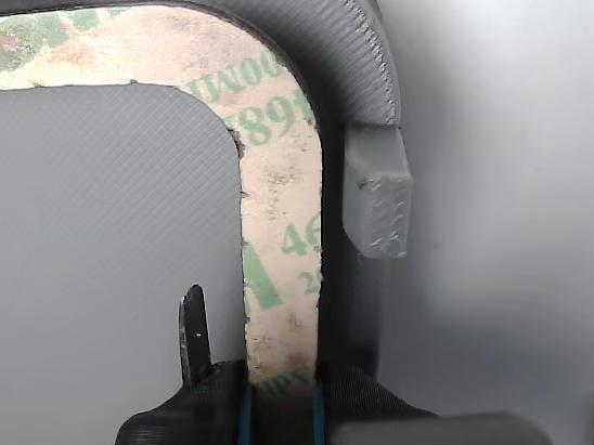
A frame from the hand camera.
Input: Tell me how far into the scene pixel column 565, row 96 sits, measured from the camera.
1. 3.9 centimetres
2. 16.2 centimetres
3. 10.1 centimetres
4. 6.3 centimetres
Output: 2
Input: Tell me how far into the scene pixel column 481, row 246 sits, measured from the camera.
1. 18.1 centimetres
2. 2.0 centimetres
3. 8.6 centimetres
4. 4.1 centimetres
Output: 1
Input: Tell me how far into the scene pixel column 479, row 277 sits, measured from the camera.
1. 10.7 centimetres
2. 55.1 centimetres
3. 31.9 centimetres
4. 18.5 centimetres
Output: 4
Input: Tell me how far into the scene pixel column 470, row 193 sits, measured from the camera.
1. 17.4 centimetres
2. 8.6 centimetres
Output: 1
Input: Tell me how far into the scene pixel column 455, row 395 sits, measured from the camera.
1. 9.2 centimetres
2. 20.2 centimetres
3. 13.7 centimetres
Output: 2
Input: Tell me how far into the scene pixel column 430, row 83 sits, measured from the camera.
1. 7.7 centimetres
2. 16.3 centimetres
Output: 2
